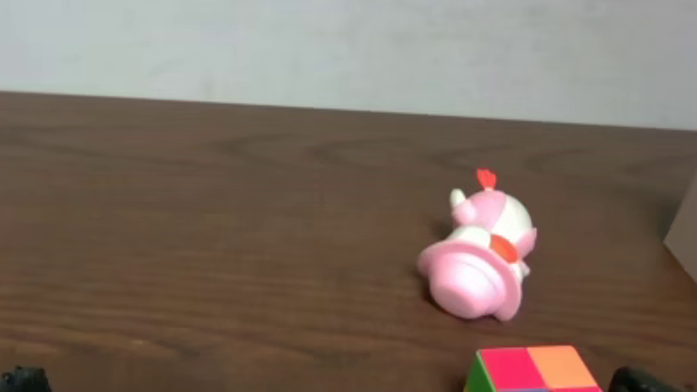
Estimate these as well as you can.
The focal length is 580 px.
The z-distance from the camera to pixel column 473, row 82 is 24.3in.
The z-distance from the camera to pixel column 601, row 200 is 20.2in.
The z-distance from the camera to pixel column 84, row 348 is 12.2in.
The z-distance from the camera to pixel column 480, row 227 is 14.6in.
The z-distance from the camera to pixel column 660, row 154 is 24.1in.
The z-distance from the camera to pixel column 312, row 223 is 17.1in.
